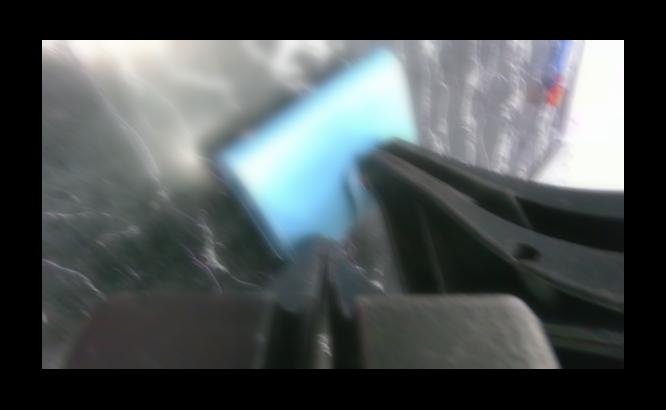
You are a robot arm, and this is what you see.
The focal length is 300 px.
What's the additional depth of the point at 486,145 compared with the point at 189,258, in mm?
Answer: 182 mm.
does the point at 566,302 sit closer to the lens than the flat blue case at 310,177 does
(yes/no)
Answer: Yes.
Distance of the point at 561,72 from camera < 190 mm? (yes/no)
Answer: No.
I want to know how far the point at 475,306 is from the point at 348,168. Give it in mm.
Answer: 118 mm.
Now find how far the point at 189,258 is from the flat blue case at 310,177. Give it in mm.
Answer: 67 mm.
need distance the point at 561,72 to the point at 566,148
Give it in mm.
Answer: 246 mm.
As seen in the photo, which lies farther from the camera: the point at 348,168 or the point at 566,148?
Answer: The point at 566,148.
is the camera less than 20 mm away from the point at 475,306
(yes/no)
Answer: No.
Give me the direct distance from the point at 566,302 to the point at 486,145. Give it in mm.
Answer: 267 mm.
